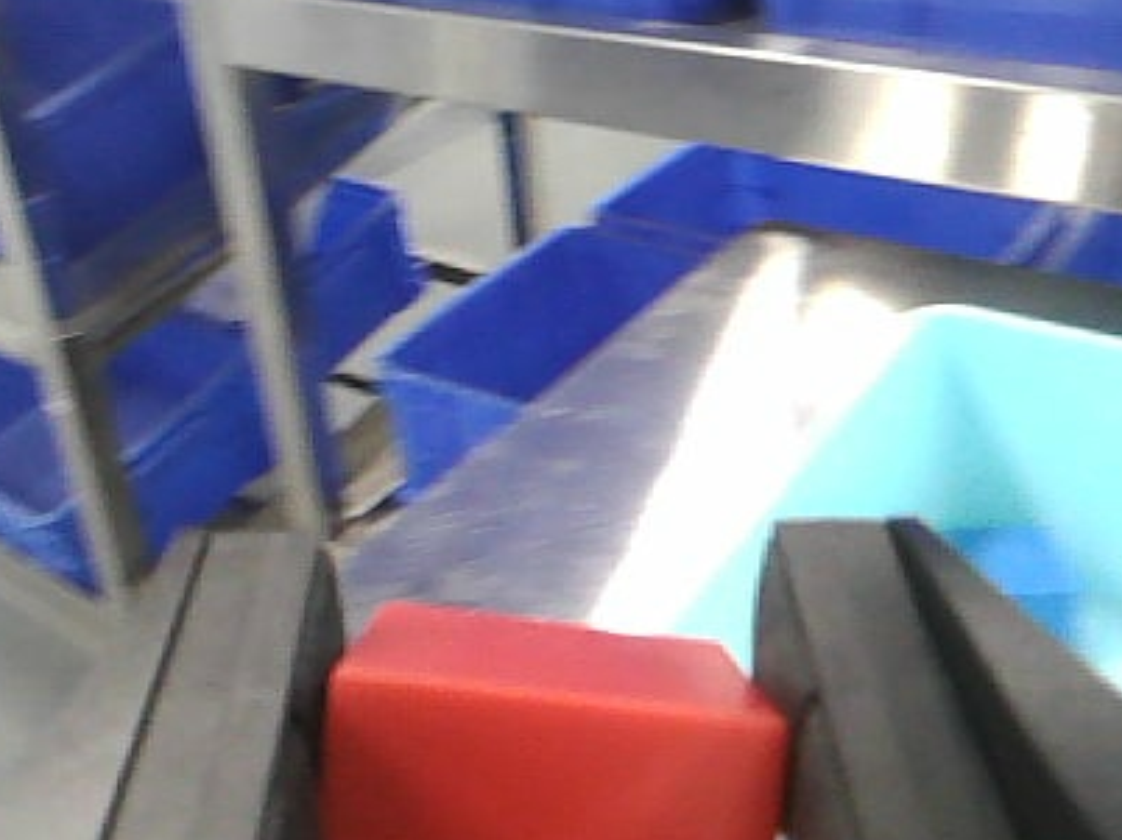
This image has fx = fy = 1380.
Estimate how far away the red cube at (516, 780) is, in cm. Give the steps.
Physical size ≈ 3.2 cm
Edge pixels: (325, 780), (782, 780)
Apparent size = 782 - 325 = 457 px
Depth = focal length × physical size / apparent size = 1380 × 3.2 / 457 = 9.7 cm
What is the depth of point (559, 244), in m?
1.344
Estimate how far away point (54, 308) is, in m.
1.267
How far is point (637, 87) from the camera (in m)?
0.805
